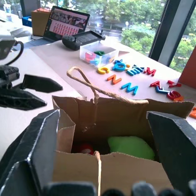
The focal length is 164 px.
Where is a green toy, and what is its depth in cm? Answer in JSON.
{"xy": [130, 147], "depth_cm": 28.2}
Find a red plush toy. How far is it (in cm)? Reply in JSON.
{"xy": [84, 149], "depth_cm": 30.1}
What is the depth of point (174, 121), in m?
0.078
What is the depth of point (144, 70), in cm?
64.9
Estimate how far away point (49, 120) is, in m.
0.084
